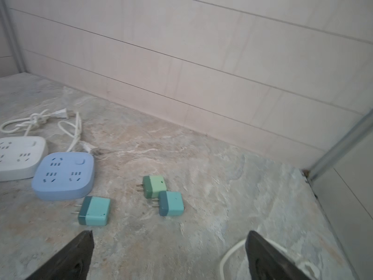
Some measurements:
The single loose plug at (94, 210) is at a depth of 9.5 in.
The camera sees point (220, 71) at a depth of 20.2 in.
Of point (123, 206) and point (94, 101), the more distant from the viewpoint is point (94, 101).
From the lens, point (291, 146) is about 22.9 in away.
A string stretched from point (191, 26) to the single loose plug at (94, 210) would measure 19.7 in.
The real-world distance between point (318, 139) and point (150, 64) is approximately 23.0 in.
